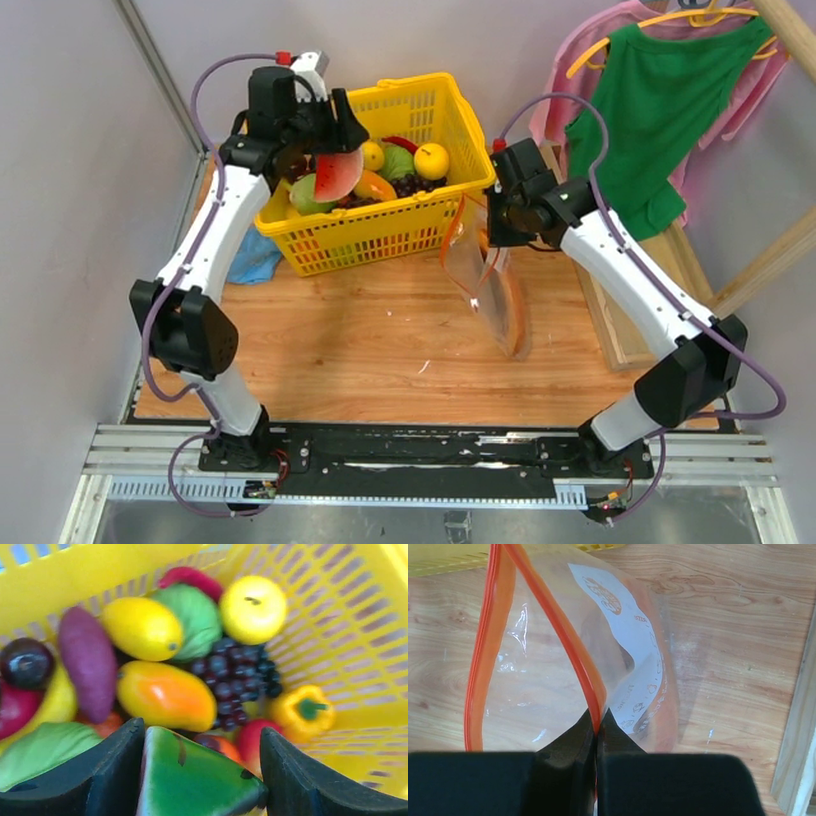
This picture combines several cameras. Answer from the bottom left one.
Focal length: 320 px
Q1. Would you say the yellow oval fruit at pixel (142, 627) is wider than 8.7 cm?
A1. no

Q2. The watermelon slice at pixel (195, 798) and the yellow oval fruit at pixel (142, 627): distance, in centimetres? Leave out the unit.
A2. 23.3

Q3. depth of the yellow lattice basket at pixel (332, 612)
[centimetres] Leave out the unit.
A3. 35.4

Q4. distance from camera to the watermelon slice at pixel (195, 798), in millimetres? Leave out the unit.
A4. 99

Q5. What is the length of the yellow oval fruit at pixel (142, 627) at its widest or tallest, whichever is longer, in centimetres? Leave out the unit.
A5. 8.7

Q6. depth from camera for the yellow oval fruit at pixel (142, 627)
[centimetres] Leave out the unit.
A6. 30.5

